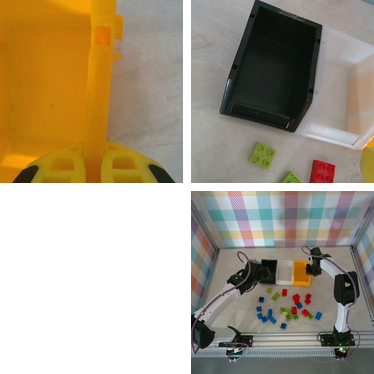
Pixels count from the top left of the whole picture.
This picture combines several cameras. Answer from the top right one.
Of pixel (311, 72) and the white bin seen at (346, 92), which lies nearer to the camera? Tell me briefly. Pixel (311, 72), by the look of it.
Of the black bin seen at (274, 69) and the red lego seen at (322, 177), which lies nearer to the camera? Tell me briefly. The red lego, by the look of it.
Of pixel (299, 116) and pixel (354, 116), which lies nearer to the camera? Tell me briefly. Pixel (299, 116), by the look of it.
